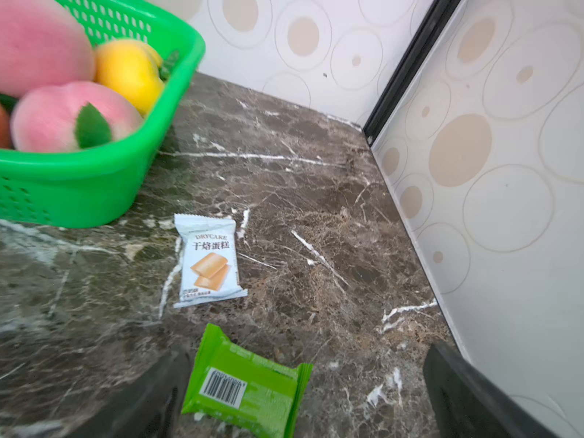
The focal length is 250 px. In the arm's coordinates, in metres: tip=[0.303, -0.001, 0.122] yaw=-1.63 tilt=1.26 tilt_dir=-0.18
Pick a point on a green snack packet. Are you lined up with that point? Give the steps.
Green snack packet: pixel (245, 391)
Spot straight below the gripper: (258, 403)
Error right in the image ≈ -0.009 m
Error up in the image ≈ 0.005 m
Image right, in the arm's axes = (cos(yaw), sin(yaw)) = (cos(-1.63), sin(-1.63)) = (-0.059, -0.998)
Image up, in the arm's axes = (-sin(yaw), cos(yaw)) = (0.998, -0.059)
Move = error right × image right + error up × image up = -0.009 × (-0.059, -0.998) + 0.005 × (0.998, -0.059) = (0.006, 0.009) m
New position = tip + move = (0.303, -0.001) + (0.006, 0.009) = (0.309, 0.008) m
Length of the move = √(0.006² + 0.009²) = 0.011 m
Lined up (within 0.02 m)? 0.011 < 0.02, so yes
